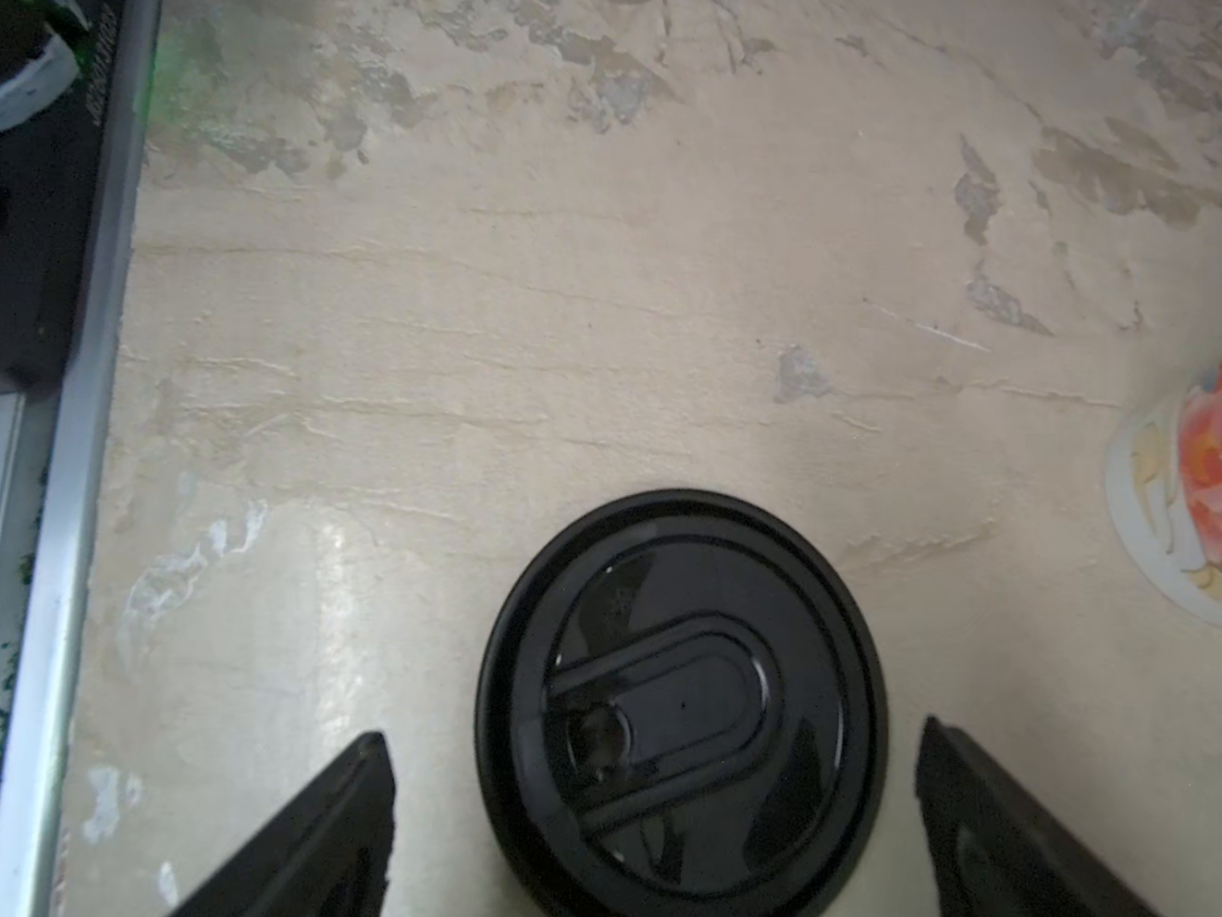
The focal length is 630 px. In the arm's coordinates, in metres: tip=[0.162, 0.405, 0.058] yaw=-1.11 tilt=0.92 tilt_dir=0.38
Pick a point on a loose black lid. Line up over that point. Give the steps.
Loose black lid: pixel (685, 830)
Spot straight below the gripper: (646, 770)
Offset right in the image: about 0.008 m
Offset up in the image: about -0.009 m
Image right, in the arm's axes = (cos(yaw), sin(yaw)) = (cos(-1.11), sin(-1.11)) = (0.445, -0.896)
Image up, in the arm's axes = (-sin(yaw), cos(yaw)) = (0.896, 0.445)
Move = offset right * image right + offset up * image up = 0.008 * (0.445, -0.896) + (-0.009) * (0.896, 0.445) = (-0.005, -0.011) m
New position = tip + move = (0.162, 0.405) + (-0.005, -0.011) = (0.157, 0.394) m
Distance to move = sqrt((-0.005)^2 + (-0.011)^2) = 0.012 m
Lined up already (within 0.02 m)? 0.012 < 0.02, so yes
